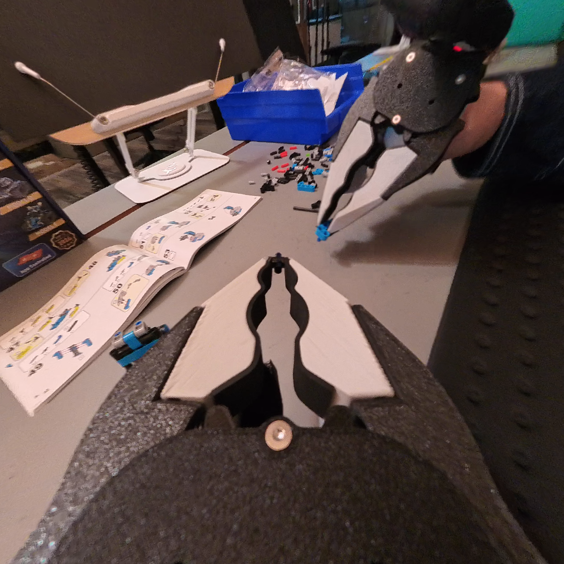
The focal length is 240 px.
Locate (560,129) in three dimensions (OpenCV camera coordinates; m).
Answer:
(0.246, -0.135, 0.209)

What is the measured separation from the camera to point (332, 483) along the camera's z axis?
0.146ft

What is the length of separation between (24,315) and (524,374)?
19.32 inches

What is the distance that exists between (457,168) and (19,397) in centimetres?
50.0

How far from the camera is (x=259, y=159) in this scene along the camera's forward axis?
1.702 feet

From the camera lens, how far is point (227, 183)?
460mm

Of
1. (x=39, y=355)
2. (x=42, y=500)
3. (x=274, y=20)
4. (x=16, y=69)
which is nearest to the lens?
(x=42, y=500)

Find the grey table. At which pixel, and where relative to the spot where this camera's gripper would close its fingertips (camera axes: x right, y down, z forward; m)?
[381,274], offset (0.107, 0.007, 0.101)

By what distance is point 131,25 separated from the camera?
350 millimetres

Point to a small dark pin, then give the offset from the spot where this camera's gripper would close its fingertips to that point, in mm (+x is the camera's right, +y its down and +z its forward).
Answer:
[277,265], offset (-2, 5, -15)

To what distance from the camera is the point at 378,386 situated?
6.6cm

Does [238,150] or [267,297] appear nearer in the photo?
[267,297]

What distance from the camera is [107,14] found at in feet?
1.092

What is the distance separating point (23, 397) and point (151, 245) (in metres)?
0.202

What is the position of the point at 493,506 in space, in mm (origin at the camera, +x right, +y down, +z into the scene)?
(40, 43, 45)

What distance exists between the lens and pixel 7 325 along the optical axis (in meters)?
0.280

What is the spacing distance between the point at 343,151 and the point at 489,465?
0.251m

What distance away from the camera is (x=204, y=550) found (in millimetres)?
38

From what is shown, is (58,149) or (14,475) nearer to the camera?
(14,475)
